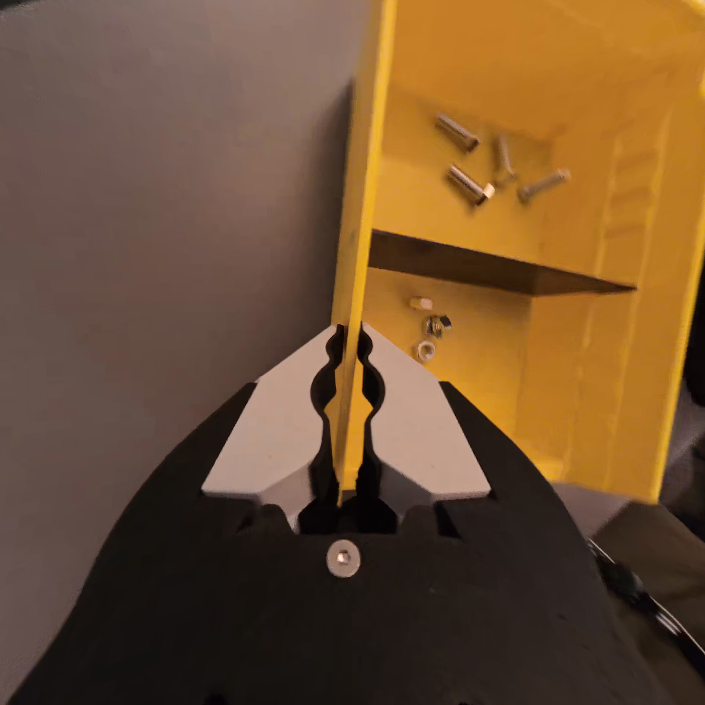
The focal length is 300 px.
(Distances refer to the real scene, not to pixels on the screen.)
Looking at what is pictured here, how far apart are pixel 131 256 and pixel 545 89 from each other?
0.980 ft

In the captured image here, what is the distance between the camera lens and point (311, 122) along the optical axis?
20.6cm

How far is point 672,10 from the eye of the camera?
0.523 feet

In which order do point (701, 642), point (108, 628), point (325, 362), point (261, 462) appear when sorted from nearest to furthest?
point (108, 628)
point (261, 462)
point (325, 362)
point (701, 642)

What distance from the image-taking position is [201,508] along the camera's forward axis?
0.06m

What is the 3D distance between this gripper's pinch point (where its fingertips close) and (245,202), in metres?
0.12

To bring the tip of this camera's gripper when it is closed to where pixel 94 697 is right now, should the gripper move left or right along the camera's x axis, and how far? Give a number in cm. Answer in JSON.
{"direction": "left", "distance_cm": 3.2}

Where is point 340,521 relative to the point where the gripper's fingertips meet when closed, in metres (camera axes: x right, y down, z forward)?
(-0.009, 0.151, 0.086)

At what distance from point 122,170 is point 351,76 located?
16.6 cm

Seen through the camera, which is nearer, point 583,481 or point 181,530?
point 181,530

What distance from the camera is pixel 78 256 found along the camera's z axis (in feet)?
0.57

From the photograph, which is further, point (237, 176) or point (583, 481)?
point (583, 481)

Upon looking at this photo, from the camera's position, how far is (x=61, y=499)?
18.5cm

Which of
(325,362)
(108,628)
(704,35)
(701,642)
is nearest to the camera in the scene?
(108,628)

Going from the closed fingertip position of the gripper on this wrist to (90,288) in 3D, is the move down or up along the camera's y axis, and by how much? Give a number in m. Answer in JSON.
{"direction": "up", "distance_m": 0.024}

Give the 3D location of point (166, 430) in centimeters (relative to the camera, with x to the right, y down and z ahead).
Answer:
(-12.4, 5.2, 19.8)

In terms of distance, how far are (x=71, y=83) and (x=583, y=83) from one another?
31.9 cm

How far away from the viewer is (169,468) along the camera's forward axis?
69 mm

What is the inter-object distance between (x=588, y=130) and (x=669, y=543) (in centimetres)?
44.8

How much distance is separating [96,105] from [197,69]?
2.47 inches

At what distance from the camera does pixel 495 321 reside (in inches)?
10.09

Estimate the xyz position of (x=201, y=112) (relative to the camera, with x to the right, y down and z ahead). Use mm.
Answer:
(-95, -152, 187)

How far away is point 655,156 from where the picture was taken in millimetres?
194

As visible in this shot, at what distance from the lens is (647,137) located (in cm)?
19.8

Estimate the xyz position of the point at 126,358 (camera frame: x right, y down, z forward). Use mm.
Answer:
(-143, 4, 187)

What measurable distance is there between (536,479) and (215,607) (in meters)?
0.07

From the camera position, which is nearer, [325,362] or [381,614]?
[381,614]
